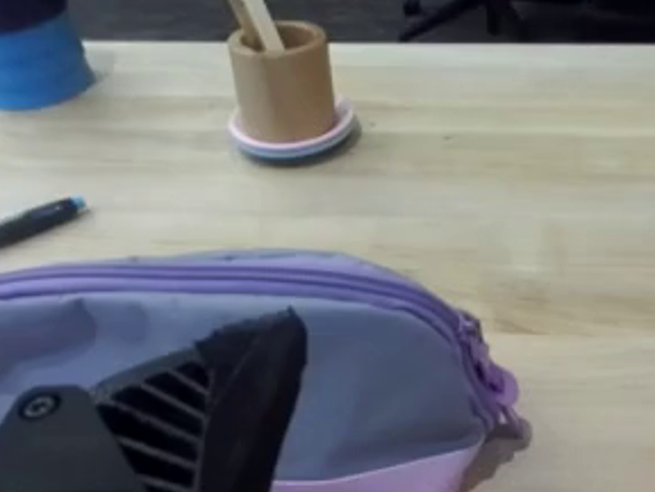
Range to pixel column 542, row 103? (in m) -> 0.554 m
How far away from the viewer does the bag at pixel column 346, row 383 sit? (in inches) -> 11.6 in
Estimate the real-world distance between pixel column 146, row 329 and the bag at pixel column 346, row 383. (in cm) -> 7.1 cm
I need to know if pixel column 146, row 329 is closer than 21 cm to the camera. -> Nope
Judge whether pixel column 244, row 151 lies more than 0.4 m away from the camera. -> Yep
